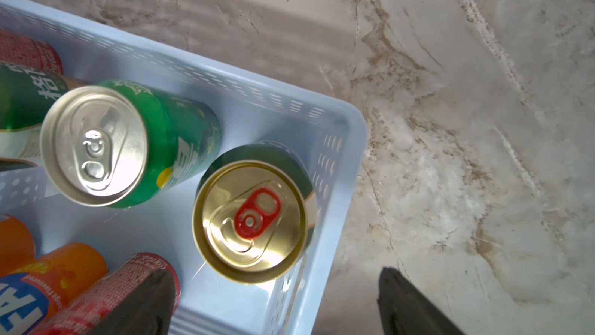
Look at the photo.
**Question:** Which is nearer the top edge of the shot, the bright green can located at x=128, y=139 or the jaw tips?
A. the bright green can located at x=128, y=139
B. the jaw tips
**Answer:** A

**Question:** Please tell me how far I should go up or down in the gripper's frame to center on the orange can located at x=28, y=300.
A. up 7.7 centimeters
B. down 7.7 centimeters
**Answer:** B

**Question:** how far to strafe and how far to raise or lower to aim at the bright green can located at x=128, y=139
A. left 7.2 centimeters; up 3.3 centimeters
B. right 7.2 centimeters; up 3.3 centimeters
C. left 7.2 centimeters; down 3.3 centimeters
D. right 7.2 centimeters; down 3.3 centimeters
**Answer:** A

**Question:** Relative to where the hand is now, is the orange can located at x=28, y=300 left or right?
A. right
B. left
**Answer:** B

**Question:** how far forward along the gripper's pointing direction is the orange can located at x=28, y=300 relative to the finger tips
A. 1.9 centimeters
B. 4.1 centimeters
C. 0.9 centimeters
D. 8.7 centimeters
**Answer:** B

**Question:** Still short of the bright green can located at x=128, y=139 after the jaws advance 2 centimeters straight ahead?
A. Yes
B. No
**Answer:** A

